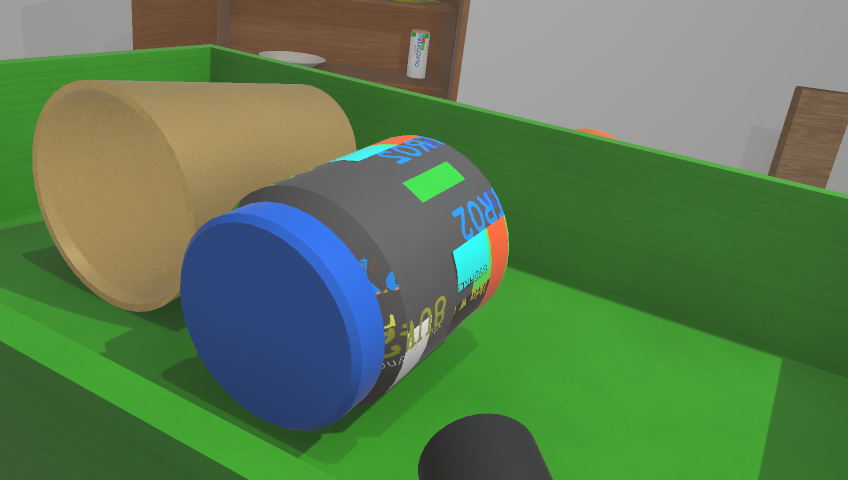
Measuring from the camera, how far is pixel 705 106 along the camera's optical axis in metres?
3.054

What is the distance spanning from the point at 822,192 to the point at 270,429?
22.5 centimetres

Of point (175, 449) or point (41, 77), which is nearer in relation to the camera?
point (175, 449)

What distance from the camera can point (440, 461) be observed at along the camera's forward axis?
0.179 meters

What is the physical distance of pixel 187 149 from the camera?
9.61 inches

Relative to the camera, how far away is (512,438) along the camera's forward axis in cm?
18.1

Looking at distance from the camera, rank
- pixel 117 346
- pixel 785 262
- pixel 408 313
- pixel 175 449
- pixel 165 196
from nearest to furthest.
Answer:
pixel 175 449 → pixel 408 313 → pixel 117 346 → pixel 785 262 → pixel 165 196

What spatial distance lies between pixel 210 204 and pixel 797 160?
259.6 cm

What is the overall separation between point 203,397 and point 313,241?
7.8 cm

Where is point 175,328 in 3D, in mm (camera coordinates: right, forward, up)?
(-93, 270, -33)

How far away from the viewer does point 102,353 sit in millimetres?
249

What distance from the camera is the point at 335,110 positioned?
0.335 meters

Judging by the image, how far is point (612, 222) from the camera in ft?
1.075

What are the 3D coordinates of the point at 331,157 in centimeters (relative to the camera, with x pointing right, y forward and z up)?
(-4.1, 32.3, 3.7)

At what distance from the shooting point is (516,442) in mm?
180

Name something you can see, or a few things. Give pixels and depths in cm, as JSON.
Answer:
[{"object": "cup", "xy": [134, 180], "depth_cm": 31.4}]

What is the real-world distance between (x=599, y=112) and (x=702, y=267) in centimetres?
282.0

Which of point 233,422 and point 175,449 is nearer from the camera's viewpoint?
point 175,449
